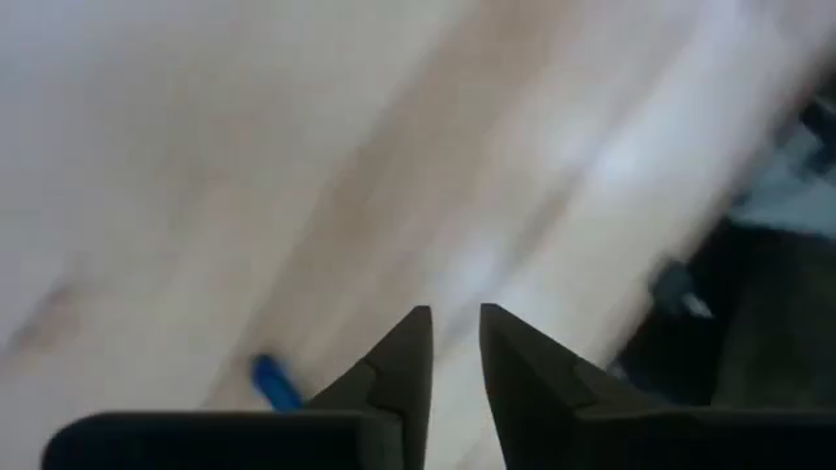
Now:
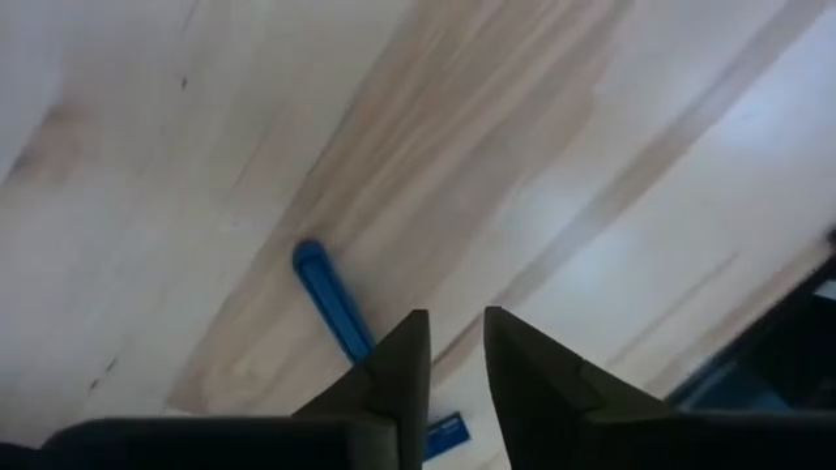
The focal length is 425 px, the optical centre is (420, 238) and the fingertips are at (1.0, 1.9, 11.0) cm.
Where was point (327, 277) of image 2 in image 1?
[281, 383]
